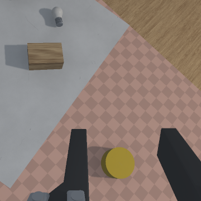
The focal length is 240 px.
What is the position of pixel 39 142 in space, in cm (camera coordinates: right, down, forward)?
(-9.0, 6.2, 34.3)

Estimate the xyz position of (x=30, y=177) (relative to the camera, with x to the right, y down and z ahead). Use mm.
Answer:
(-99, 108, 326)

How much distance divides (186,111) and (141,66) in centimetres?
11.1

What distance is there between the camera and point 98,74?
0.403 metres

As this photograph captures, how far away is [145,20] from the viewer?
4.555 feet

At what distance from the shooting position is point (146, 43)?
45.0 cm

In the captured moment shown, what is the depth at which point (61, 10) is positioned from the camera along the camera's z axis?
400 mm

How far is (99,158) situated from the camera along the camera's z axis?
36.2 centimetres

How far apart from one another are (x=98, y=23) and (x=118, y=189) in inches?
11.25

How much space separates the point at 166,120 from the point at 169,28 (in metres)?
1.144

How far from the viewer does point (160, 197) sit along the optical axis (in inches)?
14.64

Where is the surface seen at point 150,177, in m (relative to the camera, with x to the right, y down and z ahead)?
(0.078, 0.120, 0.376)

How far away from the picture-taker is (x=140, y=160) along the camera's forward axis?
38.0cm

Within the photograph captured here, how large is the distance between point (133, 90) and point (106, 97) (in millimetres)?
51

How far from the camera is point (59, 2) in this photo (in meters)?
0.424

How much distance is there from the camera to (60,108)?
0.367 m
